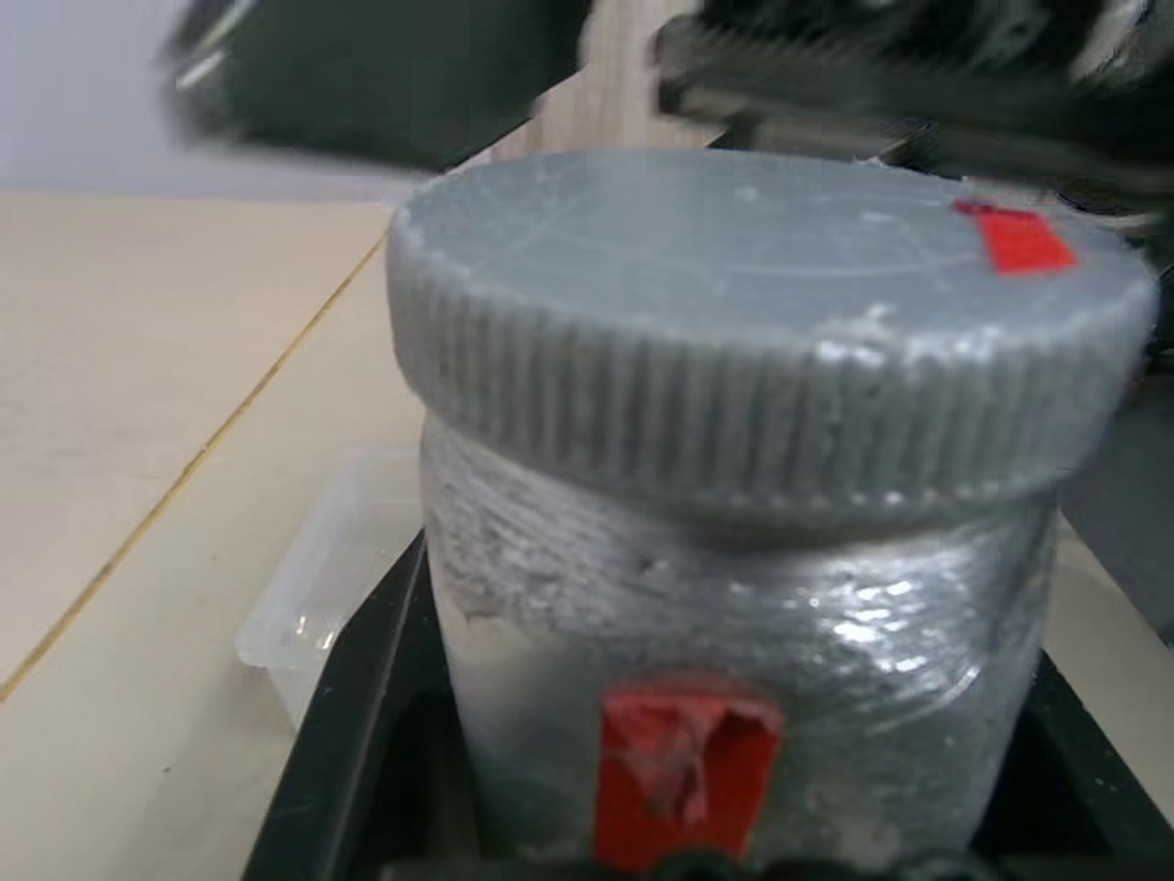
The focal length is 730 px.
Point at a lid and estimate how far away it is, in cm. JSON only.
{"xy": [784, 334], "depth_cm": 4.7}
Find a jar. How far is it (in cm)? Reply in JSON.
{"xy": [756, 432], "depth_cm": 4.9}
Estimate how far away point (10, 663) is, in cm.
22.9
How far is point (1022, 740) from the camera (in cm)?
6.5
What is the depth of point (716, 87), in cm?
8.4
